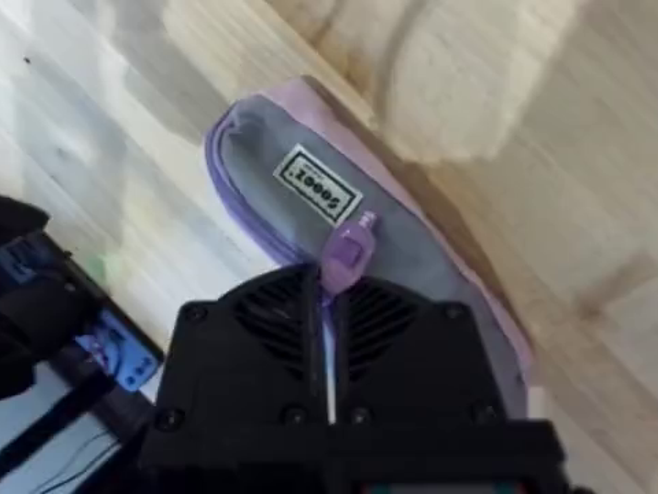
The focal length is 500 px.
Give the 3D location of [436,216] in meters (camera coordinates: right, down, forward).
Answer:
(0.058, -0.017, 0.271)

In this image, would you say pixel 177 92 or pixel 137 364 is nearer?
pixel 177 92

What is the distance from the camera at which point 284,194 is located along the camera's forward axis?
0.732ft

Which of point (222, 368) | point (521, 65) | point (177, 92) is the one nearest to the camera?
point (222, 368)

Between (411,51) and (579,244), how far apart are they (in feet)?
0.406

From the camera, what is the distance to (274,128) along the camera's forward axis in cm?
22.9

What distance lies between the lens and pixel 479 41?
0.224m

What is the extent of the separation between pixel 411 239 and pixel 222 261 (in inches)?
6.85

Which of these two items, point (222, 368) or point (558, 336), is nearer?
point (222, 368)

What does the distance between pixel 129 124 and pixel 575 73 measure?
267 mm

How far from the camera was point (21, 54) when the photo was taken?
346mm

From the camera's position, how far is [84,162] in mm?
369

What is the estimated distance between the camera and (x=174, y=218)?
355 millimetres

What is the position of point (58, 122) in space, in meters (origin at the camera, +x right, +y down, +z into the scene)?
(-0.198, -0.091, 0.362)

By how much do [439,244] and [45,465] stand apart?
1829 millimetres

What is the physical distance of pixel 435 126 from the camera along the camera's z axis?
0.818 feet

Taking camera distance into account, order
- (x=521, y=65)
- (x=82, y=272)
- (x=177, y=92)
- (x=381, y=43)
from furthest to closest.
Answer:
(x=82, y=272) > (x=177, y=92) > (x=381, y=43) > (x=521, y=65)

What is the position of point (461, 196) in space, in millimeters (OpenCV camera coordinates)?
(68, -26, 260)

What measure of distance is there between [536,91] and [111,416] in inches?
92.74

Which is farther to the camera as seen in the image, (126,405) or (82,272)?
(126,405)

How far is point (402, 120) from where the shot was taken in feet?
0.835

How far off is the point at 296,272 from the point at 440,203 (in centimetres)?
10.9

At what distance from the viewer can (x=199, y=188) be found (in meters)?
0.333
